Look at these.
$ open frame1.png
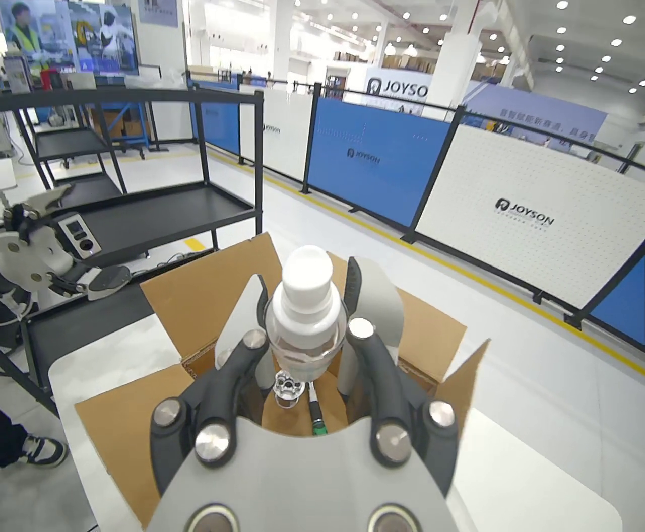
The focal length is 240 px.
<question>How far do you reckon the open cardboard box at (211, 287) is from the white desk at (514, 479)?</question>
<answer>about 0.619 metres</answer>
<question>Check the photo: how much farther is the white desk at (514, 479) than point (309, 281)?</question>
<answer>about 0.320 metres</answer>
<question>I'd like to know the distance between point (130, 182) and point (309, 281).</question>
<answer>about 3.068 metres</answer>
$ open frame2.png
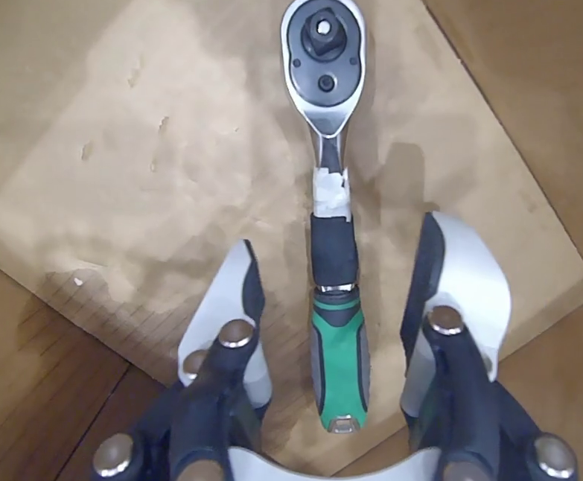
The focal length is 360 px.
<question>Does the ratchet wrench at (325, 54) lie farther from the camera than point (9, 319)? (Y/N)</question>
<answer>N</answer>
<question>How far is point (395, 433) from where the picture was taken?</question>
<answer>about 0.222 metres</answer>
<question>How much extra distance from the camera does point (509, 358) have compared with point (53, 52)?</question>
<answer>about 0.046 metres</answer>
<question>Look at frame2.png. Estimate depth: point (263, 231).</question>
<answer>about 0.175 metres</answer>
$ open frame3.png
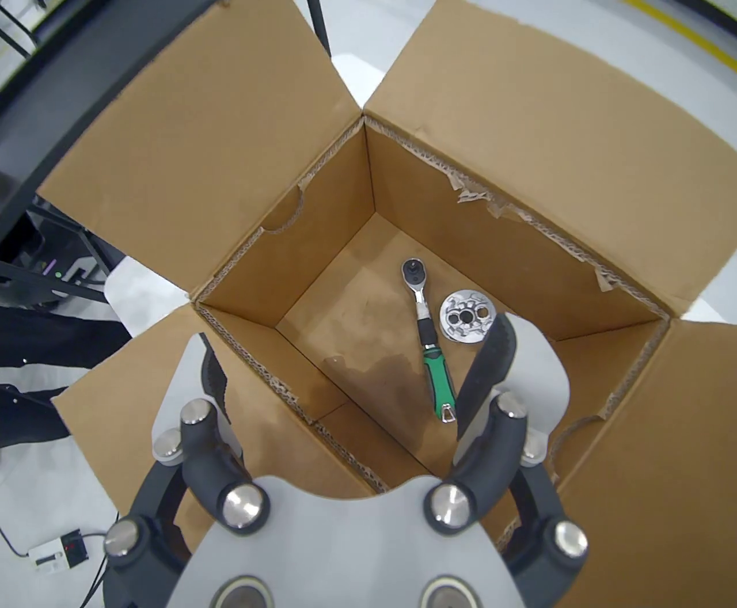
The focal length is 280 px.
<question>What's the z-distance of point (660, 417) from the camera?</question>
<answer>about 0.160 metres</answer>
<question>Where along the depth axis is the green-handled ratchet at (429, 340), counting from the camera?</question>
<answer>about 0.338 metres</answer>
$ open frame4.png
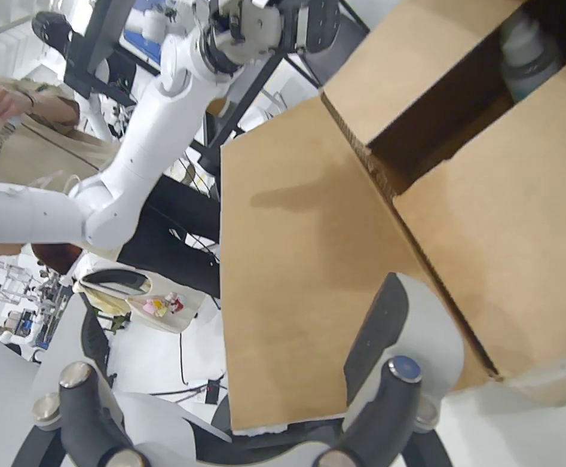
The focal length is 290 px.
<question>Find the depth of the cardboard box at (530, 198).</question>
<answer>about 0.138 metres</answer>
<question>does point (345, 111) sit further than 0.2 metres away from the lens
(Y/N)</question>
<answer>Y</answer>
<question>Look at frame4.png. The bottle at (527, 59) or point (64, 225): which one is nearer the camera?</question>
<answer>the bottle at (527, 59)</answer>
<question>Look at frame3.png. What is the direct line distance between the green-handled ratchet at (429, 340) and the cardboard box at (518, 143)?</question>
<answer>about 0.219 metres</answer>
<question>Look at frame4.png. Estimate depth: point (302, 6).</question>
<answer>about 0.350 metres</answer>
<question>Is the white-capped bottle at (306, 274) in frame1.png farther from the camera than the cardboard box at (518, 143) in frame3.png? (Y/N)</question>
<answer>N</answer>
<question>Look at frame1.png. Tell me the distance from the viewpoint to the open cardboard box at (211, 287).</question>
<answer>about 0.381 metres</answer>
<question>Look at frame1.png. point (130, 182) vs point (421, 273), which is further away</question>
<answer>point (130, 182)</answer>
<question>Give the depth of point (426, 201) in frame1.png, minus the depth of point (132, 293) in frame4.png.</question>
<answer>0.899 metres</answer>
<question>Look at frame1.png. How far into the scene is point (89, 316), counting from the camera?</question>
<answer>about 0.842 metres</answer>
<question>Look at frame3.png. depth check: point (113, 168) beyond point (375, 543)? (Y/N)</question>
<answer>Y</answer>
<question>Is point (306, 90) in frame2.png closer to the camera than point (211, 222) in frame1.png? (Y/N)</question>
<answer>Y</answer>
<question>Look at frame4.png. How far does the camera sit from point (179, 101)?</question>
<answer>about 0.438 metres</answer>
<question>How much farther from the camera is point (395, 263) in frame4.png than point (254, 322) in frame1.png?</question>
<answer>0.071 metres</answer>
